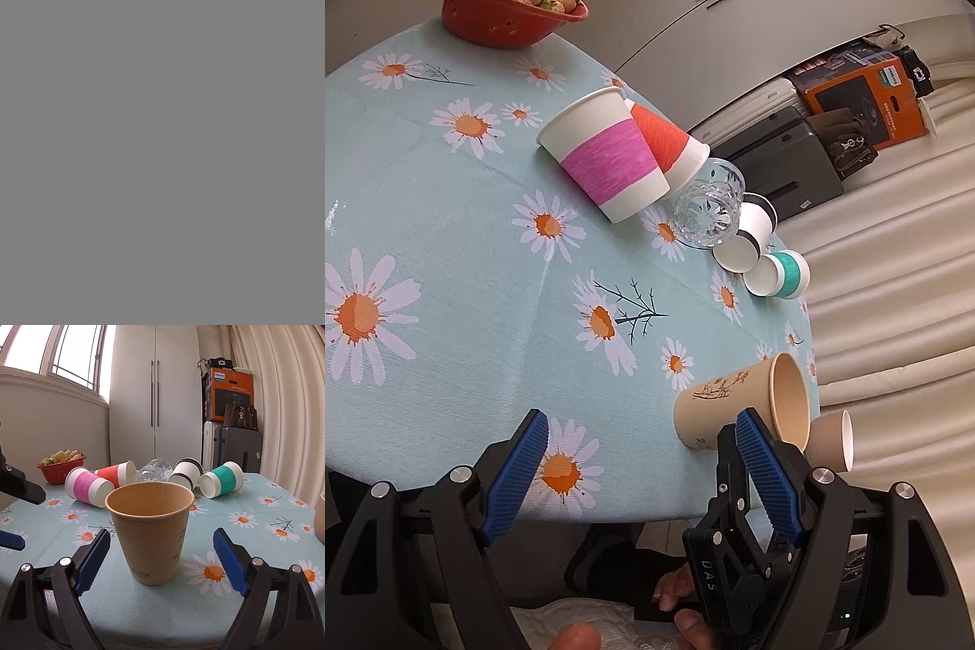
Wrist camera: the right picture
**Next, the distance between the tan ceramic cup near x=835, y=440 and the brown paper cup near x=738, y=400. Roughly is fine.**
300 mm

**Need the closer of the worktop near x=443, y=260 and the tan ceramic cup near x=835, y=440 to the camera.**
It's the worktop.

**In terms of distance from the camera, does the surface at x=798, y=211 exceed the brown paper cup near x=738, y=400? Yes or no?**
yes

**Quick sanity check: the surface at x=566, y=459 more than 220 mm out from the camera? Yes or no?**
no

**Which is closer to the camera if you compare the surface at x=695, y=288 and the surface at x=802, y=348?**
The surface at x=695, y=288 is nearer the lens.

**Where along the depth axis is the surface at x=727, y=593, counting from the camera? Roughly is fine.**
About 114 mm.

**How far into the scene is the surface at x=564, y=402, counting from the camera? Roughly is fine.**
168 mm or so.

